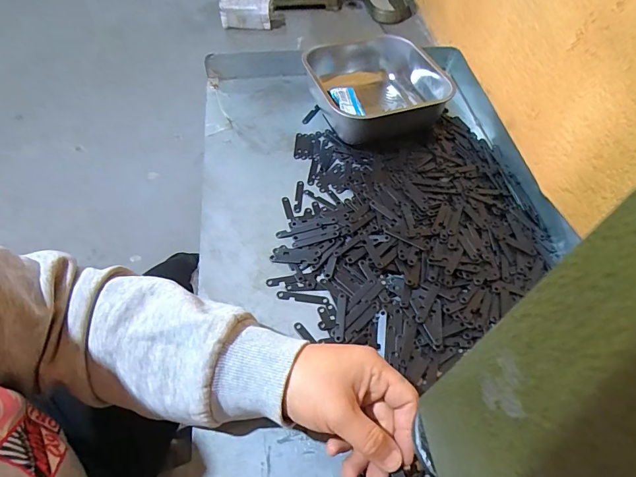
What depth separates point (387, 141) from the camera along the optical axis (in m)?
0.520

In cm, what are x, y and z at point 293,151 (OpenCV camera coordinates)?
(-3.2, -11.6, 52.2)

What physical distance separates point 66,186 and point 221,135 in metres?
1.451

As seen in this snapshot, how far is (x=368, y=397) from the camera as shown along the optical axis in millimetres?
287

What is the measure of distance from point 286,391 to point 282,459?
81 mm

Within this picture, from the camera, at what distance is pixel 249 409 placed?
0.933 feet

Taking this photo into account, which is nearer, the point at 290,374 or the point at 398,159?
the point at 290,374

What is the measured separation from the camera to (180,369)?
286 mm

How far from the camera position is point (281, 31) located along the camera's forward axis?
2.272m

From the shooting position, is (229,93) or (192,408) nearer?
(192,408)

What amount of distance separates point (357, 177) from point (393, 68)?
0.732 ft

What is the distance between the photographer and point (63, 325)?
0.300 meters

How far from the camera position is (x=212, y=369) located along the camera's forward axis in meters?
0.280

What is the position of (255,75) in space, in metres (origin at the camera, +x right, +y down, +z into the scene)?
(-0.097, -0.254, 0.607)

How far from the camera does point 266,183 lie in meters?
0.485

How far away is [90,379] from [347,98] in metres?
0.463

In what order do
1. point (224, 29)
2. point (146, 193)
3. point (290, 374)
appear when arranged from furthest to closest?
point (224, 29) → point (146, 193) → point (290, 374)

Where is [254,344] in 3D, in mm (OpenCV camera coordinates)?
(-47, 79, 291)

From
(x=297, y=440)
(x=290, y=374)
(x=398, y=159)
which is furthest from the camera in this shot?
(x=398, y=159)

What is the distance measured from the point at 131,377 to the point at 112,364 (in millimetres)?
18

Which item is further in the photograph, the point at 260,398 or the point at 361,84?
the point at 361,84

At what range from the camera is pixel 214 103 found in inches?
22.89

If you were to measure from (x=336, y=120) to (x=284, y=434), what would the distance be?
38.8cm
